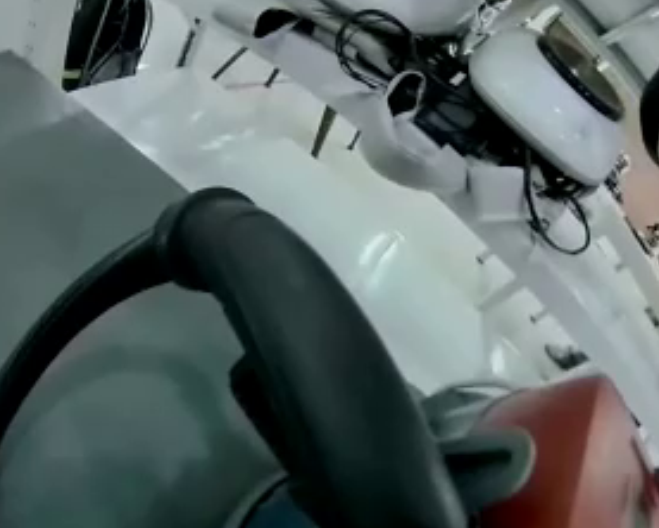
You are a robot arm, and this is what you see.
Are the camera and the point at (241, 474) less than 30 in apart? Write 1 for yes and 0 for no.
1
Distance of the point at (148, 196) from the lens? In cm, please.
The camera is 67 cm from the point at (148, 196).
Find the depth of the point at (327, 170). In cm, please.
Roughly 137 cm.
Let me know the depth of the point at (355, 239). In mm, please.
1160 mm, roughly.
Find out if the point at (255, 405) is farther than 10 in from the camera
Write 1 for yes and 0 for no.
0
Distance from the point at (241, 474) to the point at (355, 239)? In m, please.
Best guess: 0.84 m.
